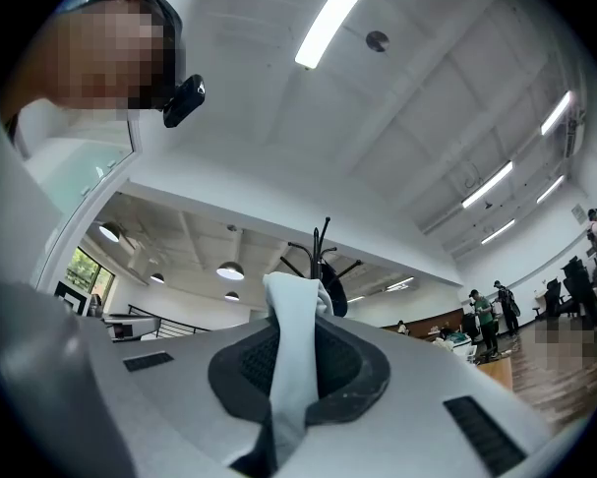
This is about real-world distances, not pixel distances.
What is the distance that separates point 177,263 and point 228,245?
2.919 meters

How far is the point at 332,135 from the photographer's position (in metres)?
2.017

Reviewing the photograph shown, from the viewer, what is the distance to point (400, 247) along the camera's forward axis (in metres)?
2.227

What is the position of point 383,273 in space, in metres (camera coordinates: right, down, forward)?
(3.169, 1.320, 5.033)

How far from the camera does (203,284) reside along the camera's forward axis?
17.382 ft

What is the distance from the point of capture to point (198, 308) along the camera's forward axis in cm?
497.9

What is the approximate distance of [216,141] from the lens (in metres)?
1.707

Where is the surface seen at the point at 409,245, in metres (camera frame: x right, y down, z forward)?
(2.114, 0.123, 2.422)

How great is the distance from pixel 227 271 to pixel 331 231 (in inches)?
76.85

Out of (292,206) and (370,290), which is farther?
(370,290)

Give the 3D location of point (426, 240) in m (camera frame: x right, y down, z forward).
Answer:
(3.214, 0.037, 3.028)

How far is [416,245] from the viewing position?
2.580 meters

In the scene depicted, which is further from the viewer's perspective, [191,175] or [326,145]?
[326,145]

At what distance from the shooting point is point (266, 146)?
207.3 cm

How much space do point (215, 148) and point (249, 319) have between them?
20.044 feet

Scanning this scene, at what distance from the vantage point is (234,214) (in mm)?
1298

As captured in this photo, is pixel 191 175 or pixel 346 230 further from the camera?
pixel 346 230

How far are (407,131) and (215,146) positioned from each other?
289.4cm

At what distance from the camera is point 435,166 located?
206.3 centimetres

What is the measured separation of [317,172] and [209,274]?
18.962ft

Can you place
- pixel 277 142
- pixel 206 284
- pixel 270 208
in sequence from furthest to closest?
pixel 206 284 → pixel 277 142 → pixel 270 208

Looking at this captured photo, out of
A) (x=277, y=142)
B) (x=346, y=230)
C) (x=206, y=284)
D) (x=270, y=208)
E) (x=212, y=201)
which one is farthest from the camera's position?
(x=206, y=284)

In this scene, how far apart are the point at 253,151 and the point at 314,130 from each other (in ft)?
3.224
